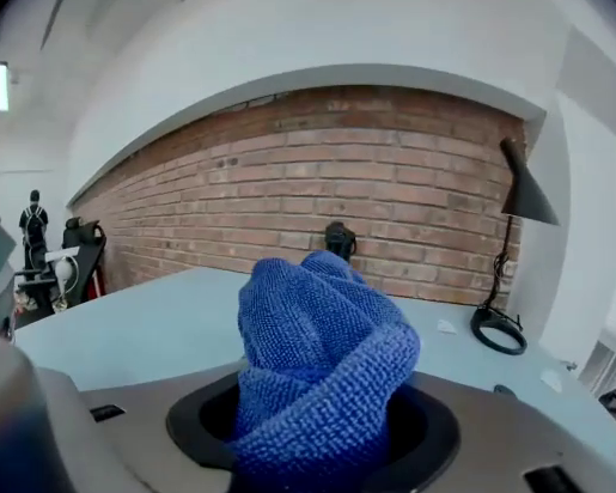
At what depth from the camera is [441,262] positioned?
48.2 centimetres

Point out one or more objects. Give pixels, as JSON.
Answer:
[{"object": "cloth", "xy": [322, 353]}]

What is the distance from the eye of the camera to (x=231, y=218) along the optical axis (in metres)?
0.706

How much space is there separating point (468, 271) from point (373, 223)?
1.144 ft

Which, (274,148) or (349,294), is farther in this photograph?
(274,148)

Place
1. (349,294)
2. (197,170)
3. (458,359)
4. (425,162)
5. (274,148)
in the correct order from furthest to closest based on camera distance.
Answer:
(197,170), (274,148), (425,162), (458,359), (349,294)

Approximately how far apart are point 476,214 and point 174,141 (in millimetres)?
1358

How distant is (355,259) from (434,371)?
0.393m

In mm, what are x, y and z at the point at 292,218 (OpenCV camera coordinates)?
(-54, -97, 622)

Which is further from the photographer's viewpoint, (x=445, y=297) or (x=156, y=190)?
(x=156, y=190)

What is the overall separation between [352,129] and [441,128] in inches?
11.27

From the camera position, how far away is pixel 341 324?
7.5 cm

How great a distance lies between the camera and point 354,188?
549 mm

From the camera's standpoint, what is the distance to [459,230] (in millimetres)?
457

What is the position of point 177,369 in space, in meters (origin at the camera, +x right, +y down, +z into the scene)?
(-0.206, 0.184, 0.207)

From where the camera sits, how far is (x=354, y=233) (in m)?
0.505

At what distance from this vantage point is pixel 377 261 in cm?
54.7

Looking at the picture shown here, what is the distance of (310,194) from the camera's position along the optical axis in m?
0.594
